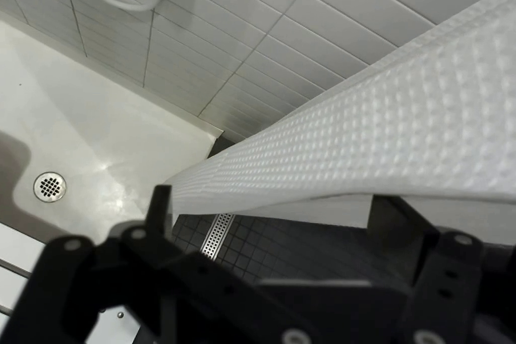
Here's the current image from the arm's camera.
If the hand sits mid-frame, which side of it, right or left, has less room to spare because of the round drain?
=> left
If a pointer landed on the round drain when it was meant for the metal floor grate, which direction would correct it, left or right?
=> right
